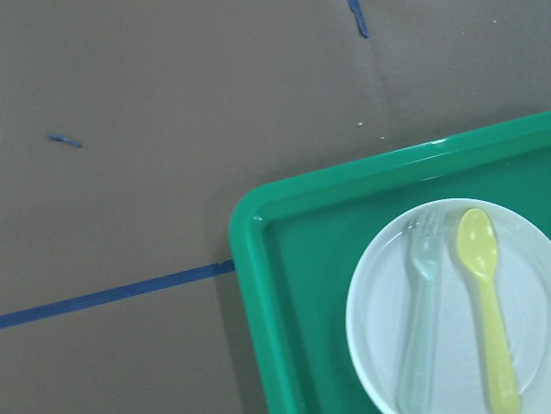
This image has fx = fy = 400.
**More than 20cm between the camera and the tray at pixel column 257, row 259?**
Yes

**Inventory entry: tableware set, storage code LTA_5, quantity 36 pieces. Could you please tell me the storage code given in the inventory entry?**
LTA_5

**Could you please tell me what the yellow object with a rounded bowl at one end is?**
It is a spoon.

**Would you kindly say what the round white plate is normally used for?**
It is normally used for holding or serving food.

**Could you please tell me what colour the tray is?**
Green

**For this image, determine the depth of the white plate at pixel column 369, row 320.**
Roughly 32.1cm

